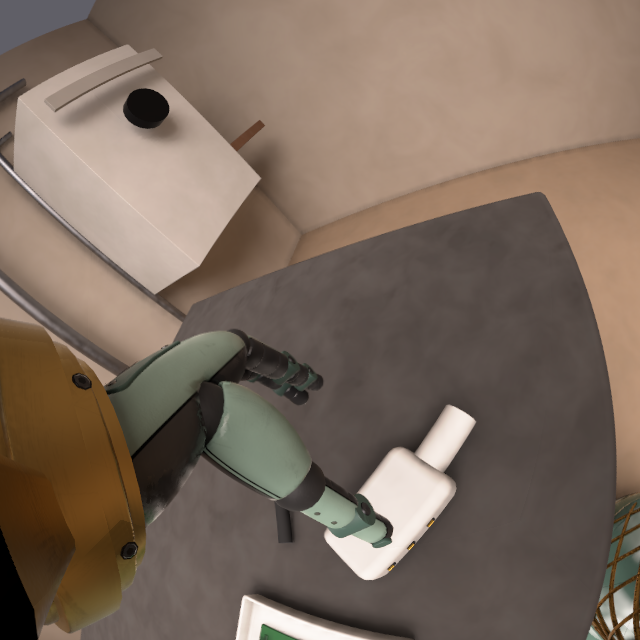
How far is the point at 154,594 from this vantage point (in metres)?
0.26

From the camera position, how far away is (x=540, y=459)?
0.508 feet

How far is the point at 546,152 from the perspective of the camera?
3.910 ft

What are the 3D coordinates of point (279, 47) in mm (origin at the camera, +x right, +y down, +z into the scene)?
(-225, -1514, 1134)

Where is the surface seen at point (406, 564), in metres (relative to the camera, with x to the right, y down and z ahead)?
(0.066, 0.187, 0.165)

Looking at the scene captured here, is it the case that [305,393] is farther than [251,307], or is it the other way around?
[251,307]

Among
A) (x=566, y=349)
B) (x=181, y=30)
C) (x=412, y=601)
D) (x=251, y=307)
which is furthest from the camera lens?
(x=181, y=30)

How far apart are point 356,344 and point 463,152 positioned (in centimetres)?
170.9

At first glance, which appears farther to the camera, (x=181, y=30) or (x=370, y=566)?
(x=181, y=30)

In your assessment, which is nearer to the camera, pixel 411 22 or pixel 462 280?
pixel 462 280

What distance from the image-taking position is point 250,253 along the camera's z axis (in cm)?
192.2

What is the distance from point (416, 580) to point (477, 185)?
1823 millimetres

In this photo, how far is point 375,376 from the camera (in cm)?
29.3

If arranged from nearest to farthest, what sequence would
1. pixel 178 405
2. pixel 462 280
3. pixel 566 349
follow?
pixel 178 405, pixel 566 349, pixel 462 280

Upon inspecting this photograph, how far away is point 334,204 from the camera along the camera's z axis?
2045mm

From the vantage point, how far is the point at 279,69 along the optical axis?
1257mm

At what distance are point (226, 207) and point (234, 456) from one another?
47.84 inches

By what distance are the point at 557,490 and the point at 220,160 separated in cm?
140.6

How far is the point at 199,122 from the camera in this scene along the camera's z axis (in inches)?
40.41

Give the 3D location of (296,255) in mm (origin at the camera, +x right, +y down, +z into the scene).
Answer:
(-180, -493, 2217)

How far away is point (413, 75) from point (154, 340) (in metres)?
1.94

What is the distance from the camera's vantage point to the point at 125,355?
1.19 m

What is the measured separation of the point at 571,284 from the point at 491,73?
160.1cm
